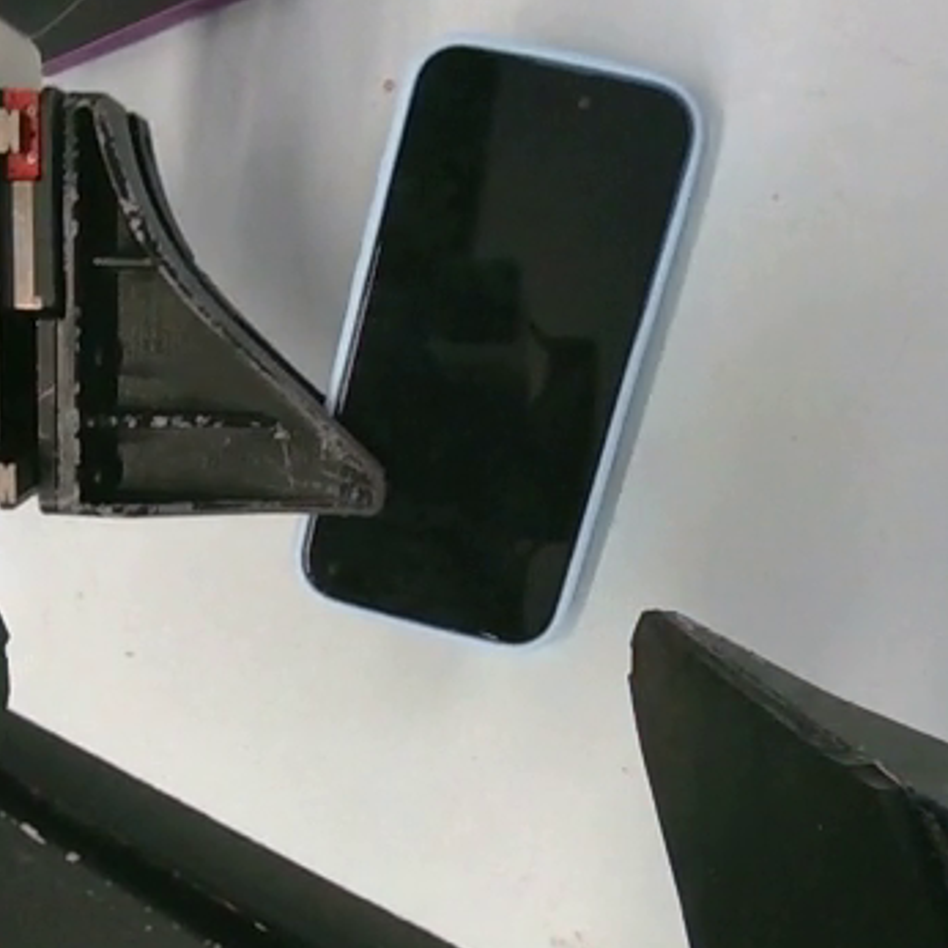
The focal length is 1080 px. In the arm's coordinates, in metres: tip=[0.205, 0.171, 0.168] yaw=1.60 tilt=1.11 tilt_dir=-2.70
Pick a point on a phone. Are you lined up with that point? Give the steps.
Phone: at (513, 341)
Where the gripper would land, going straight down: (702, 610)
Gap right in the image ≈ -0.043 m
Gap up in the image ≈ 0.072 m
Image right, in the arm's axes = (cos(yaw), sin(yaw)) = (cos(1.60), sin(1.60)) = (-0.029, 1.000)
Image up, in the arm's axes = (-sin(yaw), cos(yaw)) = (-1.000, -0.029)
Move = gap right × image right + gap up × image up = -0.043 × (-0.029, 1.000) + 0.072 × (-1.000, -0.029) = (-0.071, -0.045) m
New position = tip + move = (0.205, 0.171) + (-0.071, -0.045) = (0.134, 0.126) m
Length of the move = √((-0.071)² + (-0.045)²) = 0.084 m
Lined up (within 0.02 m)? 0.084 ≥ 0.02, so no
